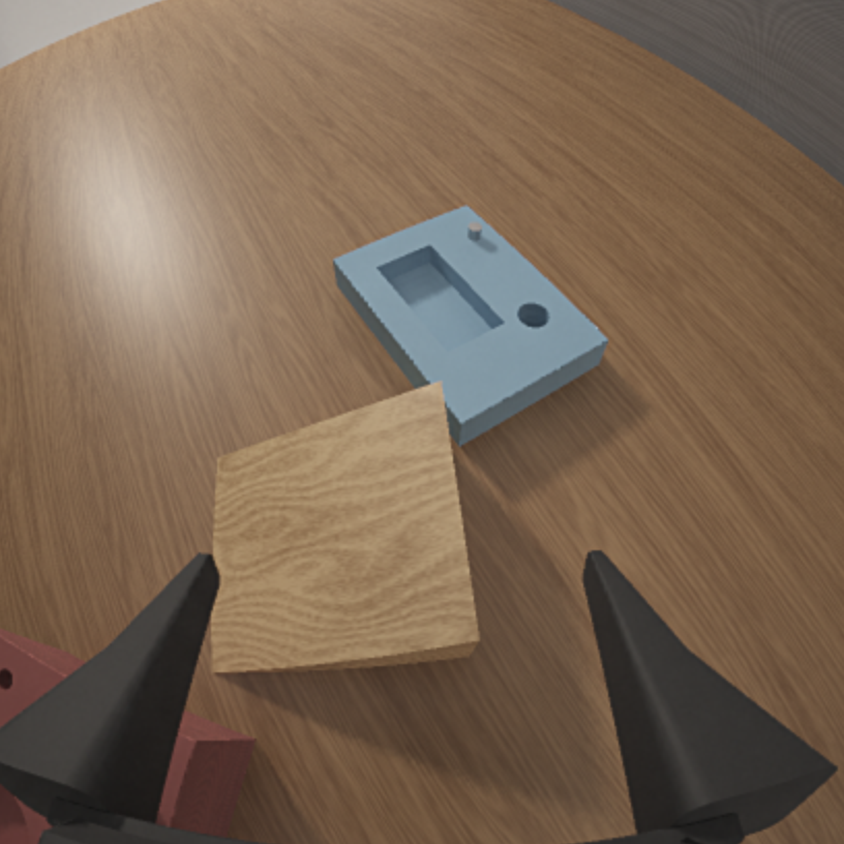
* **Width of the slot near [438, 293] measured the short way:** 3.8cm
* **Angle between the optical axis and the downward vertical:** 31°
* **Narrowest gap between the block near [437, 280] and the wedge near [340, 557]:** 0.6cm
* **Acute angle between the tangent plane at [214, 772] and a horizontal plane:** 90°
